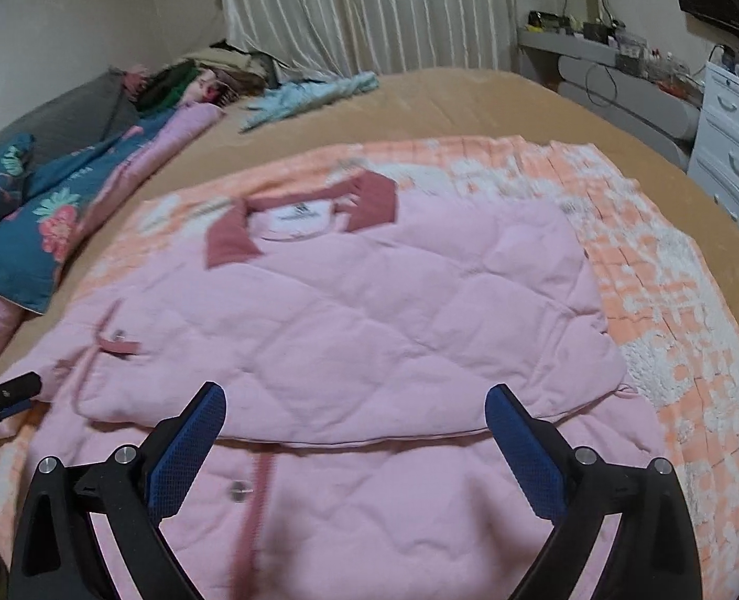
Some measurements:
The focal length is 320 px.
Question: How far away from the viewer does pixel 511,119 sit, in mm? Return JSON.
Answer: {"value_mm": 595}

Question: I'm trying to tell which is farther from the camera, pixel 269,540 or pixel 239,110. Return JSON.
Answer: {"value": "pixel 239,110"}

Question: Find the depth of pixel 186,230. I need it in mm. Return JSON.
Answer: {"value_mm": 459}

